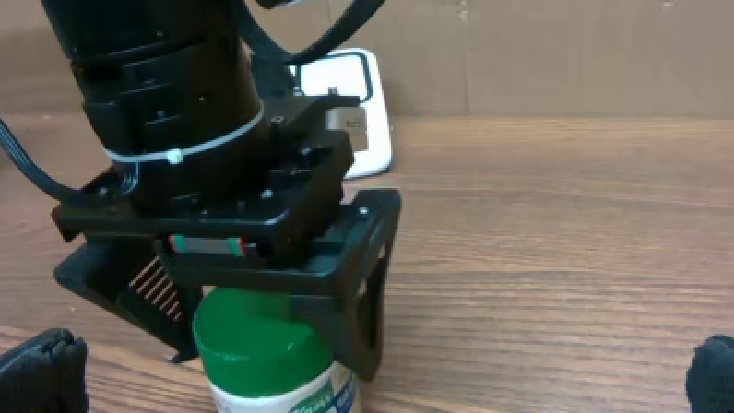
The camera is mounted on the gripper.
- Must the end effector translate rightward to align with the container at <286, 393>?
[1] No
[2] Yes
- [1] No
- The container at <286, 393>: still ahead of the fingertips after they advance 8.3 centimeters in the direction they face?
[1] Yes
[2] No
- [1] Yes
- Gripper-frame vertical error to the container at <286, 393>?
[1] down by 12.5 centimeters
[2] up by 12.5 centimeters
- [1] down by 12.5 centimeters
